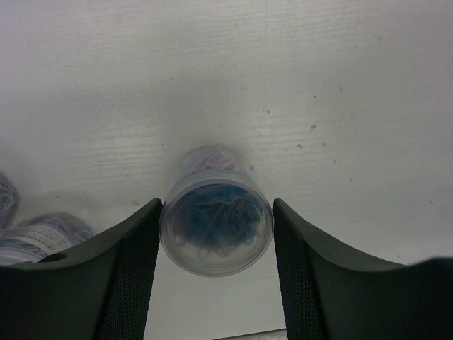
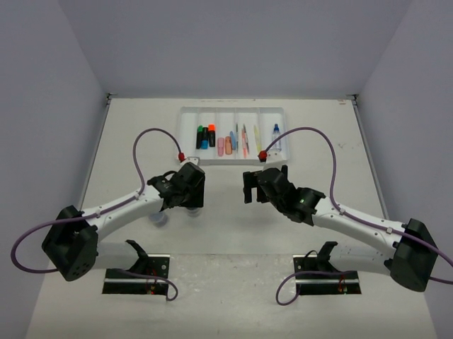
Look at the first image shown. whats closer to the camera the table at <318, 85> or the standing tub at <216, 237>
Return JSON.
{"answer": "standing tub"}

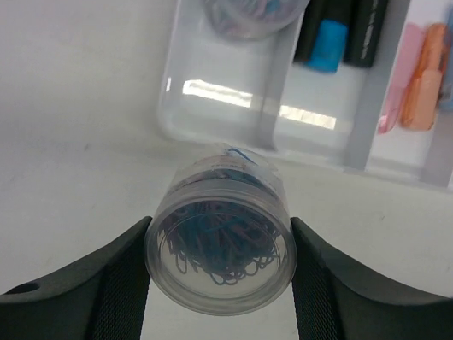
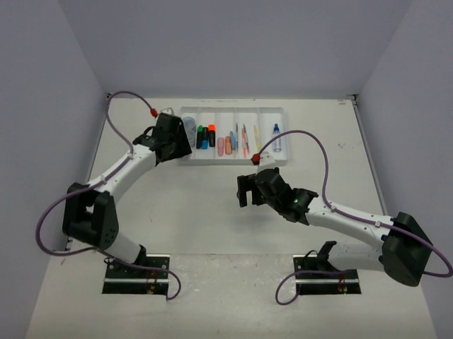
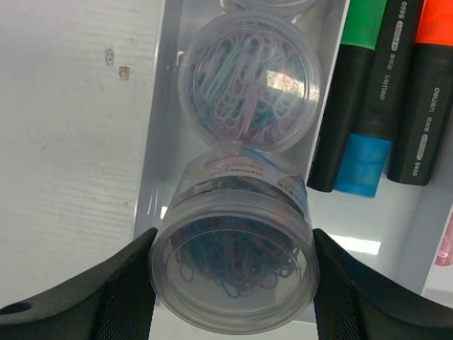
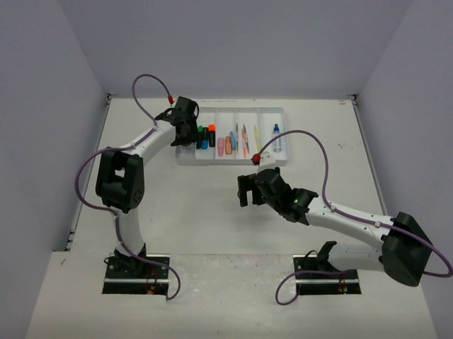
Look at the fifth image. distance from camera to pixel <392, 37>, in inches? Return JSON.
{"answer_in": 7}

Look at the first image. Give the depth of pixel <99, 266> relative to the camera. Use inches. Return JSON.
{"answer_in": 3}

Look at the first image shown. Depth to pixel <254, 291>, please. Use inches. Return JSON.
{"answer_in": 9}

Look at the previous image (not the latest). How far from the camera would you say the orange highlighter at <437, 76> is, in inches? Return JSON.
{"answer_in": 7}

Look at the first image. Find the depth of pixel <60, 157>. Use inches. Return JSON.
{"answer_in": 7}

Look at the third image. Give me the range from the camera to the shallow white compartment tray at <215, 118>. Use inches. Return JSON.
{"answer_in": 10}

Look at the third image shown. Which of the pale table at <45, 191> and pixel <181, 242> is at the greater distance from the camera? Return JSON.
{"answer": "pale table at <45, 191>"}

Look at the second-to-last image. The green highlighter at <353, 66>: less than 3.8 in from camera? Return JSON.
{"answer": false}

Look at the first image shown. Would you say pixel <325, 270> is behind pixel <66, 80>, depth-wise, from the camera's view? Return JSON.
{"answer": false}

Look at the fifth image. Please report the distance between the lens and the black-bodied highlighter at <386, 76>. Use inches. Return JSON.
{"answer_in": 7}

